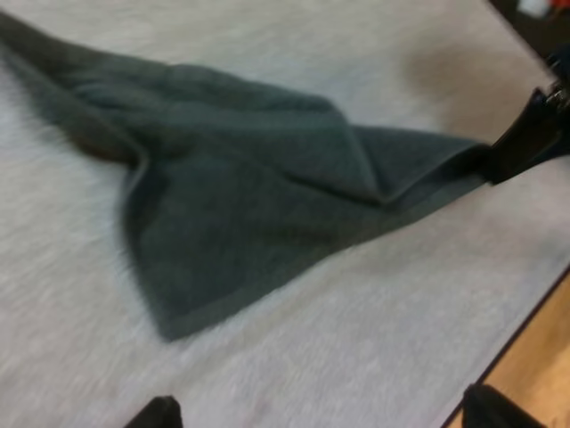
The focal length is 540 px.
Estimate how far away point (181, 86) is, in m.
0.373
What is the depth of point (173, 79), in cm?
37.1
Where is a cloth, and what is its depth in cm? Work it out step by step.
Position in the image: (254, 182)
Edges: (178, 337), (246, 81)
Apparent size = √((246 - 178)² + (337 - 81)²) = 265 px
Real size ≈ 18.8 cm
Distance = focal length · real size / apparent size = 540 · 18.8 / 265 = 38.3 cm
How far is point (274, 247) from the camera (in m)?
0.374
